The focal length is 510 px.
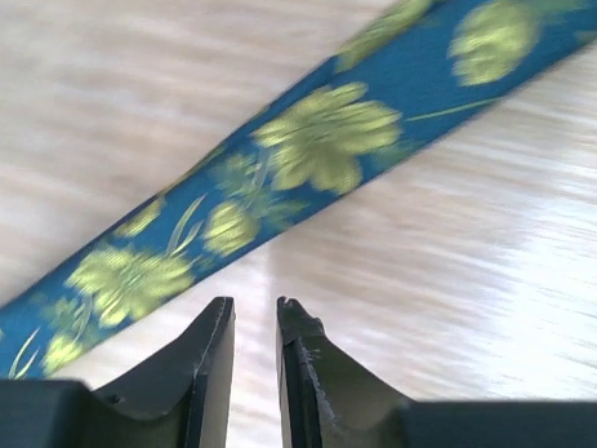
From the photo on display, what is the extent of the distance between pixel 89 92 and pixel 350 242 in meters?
0.121

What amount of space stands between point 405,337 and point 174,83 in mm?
131

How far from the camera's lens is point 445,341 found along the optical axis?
186 mm

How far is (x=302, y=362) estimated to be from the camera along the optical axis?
0.321 feet

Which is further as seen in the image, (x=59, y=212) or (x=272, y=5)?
(x=59, y=212)

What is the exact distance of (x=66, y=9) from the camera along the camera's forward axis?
201mm

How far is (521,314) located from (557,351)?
0.018 meters

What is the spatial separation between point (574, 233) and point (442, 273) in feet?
0.144

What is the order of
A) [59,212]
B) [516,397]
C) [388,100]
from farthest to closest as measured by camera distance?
[59,212], [516,397], [388,100]

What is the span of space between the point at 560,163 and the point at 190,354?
139 millimetres

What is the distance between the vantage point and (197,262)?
18.7 cm

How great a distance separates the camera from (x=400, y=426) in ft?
0.130

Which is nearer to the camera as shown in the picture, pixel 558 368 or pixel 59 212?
pixel 558 368

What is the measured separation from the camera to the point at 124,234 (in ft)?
0.607

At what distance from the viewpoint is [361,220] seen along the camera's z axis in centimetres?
18.8

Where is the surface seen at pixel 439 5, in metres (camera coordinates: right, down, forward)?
(0.043, -0.068, 0.163)

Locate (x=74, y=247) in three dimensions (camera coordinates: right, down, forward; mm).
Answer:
(-97, 10, 212)

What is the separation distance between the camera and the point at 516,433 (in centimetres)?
3.4

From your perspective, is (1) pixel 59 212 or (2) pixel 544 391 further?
(1) pixel 59 212

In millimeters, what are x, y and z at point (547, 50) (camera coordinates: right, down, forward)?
(73, -51, 156)

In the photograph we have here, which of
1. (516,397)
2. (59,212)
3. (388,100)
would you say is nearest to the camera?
(388,100)

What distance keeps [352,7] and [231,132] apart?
0.201 ft

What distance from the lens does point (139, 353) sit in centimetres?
21.2
